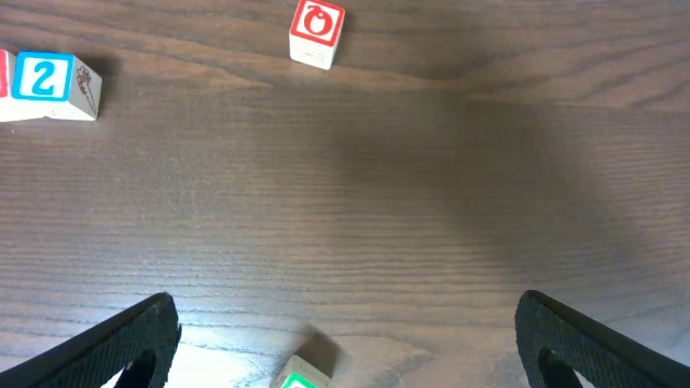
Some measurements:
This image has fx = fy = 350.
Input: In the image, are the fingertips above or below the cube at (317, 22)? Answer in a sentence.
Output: In the image, the fingertips are below the cube at (317, 22).
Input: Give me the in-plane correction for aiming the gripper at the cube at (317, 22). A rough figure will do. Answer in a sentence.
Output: You'd go 0.02 m to the left and 0.08 m up.
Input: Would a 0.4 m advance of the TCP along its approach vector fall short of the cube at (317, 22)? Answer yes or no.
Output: No.
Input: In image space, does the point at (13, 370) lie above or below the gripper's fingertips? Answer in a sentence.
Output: The point at (13, 370) appears below the gripper's fingertips in the photo.
